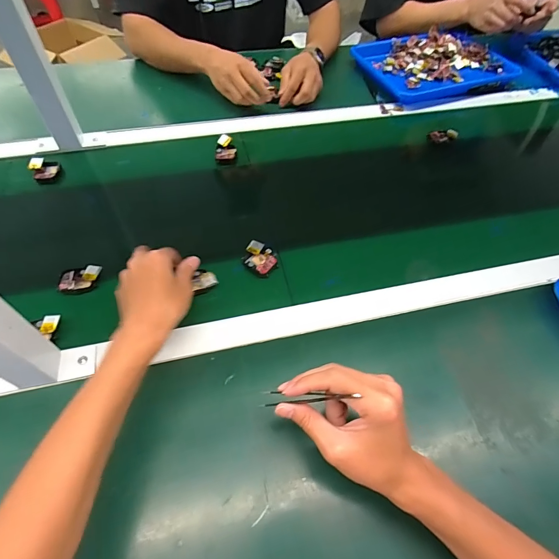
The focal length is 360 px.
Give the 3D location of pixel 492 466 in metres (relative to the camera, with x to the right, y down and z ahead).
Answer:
(0.225, 0.197, 0.378)

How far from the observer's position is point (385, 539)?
33.4 centimetres

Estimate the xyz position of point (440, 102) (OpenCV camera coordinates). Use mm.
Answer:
(344, -377, 765)

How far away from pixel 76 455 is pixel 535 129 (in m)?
2.833

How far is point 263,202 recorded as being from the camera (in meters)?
1.354

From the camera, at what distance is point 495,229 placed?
87.8cm

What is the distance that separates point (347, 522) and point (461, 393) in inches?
7.49

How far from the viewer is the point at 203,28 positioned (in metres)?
0.869

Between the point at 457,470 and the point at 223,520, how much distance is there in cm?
24.7

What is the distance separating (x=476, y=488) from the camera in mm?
372

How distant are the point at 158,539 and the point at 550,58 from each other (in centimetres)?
119.1

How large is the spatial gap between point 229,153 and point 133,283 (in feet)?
1.121

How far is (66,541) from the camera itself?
0.258 m

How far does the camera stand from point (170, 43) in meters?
0.719

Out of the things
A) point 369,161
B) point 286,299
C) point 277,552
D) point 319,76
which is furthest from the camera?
point 369,161

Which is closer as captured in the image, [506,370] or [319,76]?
[506,370]

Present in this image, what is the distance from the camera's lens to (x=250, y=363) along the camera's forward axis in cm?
42.1

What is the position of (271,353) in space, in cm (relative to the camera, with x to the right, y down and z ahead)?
(-1.0, 8.8, 42.5)

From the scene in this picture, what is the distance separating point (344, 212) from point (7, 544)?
1.278 meters

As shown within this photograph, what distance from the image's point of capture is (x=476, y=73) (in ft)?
2.706

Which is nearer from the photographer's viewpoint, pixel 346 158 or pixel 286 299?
pixel 286 299

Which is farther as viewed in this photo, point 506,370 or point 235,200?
point 235,200

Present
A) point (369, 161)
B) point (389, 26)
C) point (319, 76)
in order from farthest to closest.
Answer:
point (369, 161)
point (389, 26)
point (319, 76)
